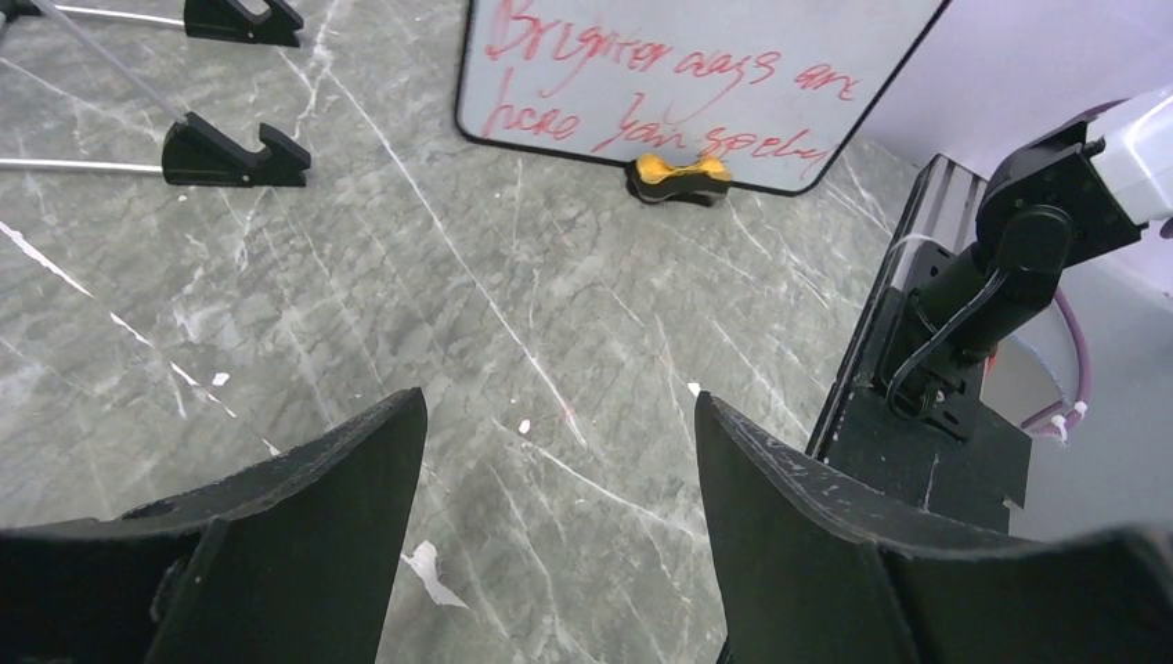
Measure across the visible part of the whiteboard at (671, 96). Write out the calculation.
True size ≈ 30.3 cm
Edge pixels: (458, 96), (877, 96)
Size in the image = 877 - 458 = 419 px
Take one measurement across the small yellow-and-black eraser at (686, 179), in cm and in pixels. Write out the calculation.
True size ≈ 8.1 cm
Edge pixels: (628, 179), (731, 179)
Size in the image = 731 - 628 = 103 px
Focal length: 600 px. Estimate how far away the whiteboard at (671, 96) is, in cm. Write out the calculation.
Depth = focal length × true size / size in the image = 600 × 30.3 / 419 = 43.4 cm
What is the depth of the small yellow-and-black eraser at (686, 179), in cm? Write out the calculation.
Depth = focal length × true size / size in the image = 600 × 8.1 / 103 = 47.2 cm
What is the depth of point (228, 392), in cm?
27.0
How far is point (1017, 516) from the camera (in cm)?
35.9
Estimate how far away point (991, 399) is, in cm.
41.7
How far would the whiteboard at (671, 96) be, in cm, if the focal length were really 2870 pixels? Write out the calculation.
Depth = focal length × true size / size in the image = 2870 × 30.3 / 419 = 207.5 cm
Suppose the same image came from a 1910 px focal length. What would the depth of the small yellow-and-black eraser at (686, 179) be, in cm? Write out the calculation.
Depth = focal length × true size / size in the image = 1910 × 8.1 / 103 = 150.2 cm
